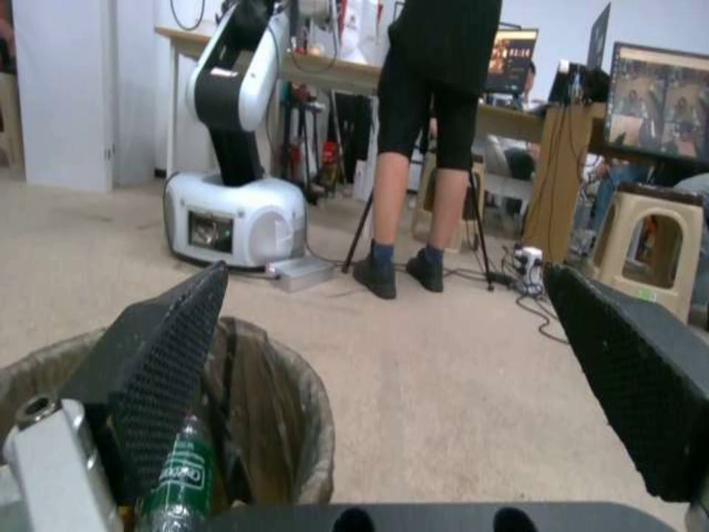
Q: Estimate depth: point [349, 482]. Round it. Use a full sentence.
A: Looking through the camera, point [349, 482] is about 59 cm away.
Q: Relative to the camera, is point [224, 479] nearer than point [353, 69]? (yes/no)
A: yes
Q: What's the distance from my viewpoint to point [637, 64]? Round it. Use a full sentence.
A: From where the picture was taken, point [637, 64] is about 137 cm away.
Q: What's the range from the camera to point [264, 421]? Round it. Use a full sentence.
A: Measured from the camera, point [264, 421] is 43 cm away.
